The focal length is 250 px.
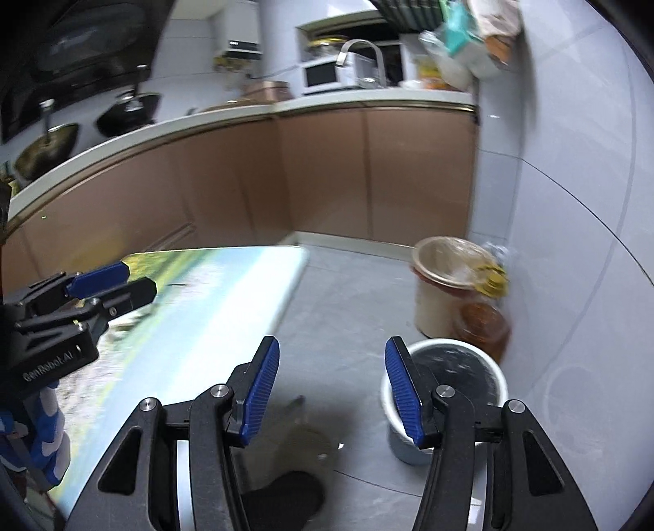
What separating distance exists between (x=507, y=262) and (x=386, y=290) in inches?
20.36

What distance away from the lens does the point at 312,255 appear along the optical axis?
136.3 cm

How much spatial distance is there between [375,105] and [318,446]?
1.202 metres

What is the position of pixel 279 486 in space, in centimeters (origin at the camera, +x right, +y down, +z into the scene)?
(-10.6, 41.8, 37.2)

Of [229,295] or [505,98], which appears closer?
[229,295]

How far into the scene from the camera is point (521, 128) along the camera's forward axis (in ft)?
1.682

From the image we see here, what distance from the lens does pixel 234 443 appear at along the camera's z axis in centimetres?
6.2

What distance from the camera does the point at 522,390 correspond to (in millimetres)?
365

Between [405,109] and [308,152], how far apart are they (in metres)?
0.505

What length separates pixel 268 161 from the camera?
43.22 inches

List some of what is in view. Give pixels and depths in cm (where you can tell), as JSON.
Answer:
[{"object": "orange bottle", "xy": [484, 327], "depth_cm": 55.4}, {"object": "dark shoe", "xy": [286, 498]}]

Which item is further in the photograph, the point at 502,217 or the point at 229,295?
the point at 502,217

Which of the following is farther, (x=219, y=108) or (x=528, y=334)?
(x=219, y=108)

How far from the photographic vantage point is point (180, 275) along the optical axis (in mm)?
437

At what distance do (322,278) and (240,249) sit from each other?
0.710 metres

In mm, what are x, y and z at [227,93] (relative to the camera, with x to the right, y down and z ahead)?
(-711, -1265, 1269)

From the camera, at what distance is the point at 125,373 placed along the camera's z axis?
24.5cm

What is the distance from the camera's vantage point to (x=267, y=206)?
118.0 centimetres
